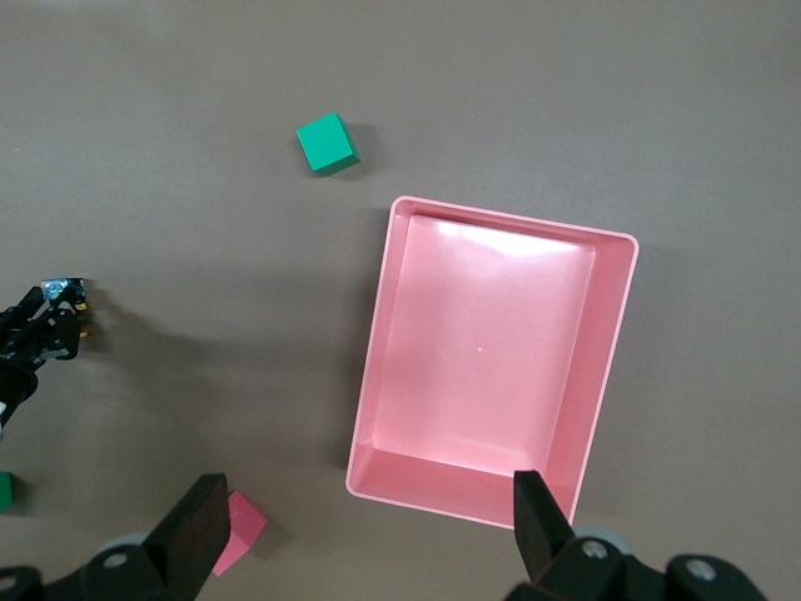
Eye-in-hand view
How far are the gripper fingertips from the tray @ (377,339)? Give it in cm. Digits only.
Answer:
36.3
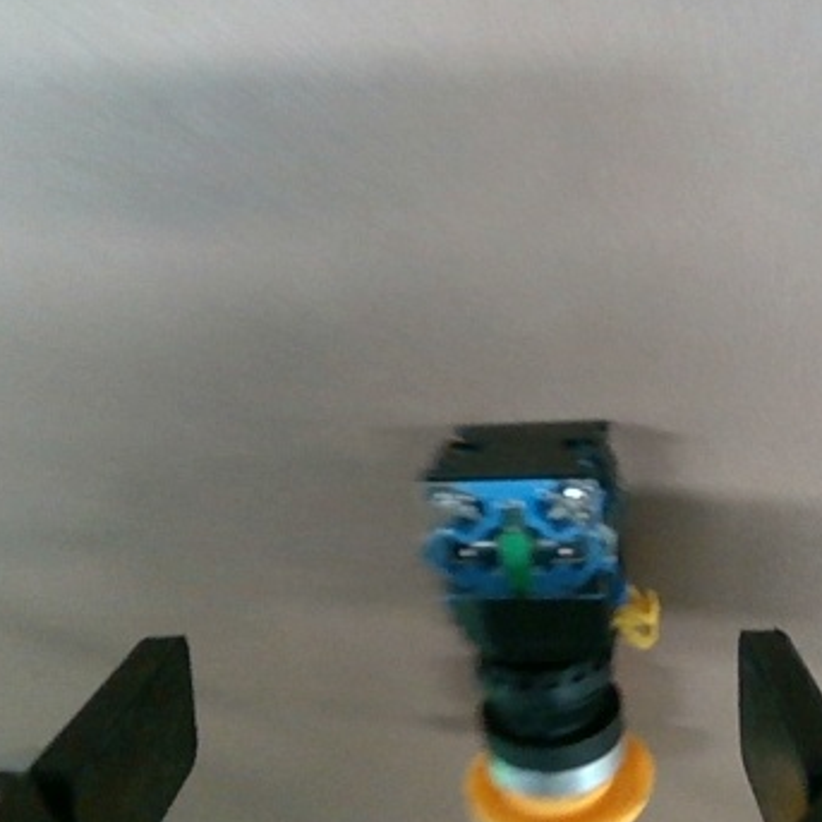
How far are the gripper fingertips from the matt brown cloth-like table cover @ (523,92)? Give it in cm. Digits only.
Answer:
10.3
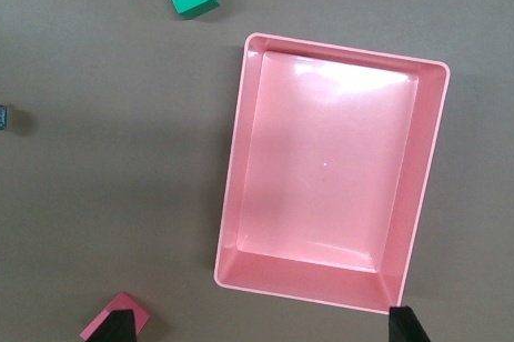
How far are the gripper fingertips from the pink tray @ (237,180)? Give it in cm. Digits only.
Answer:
42.1
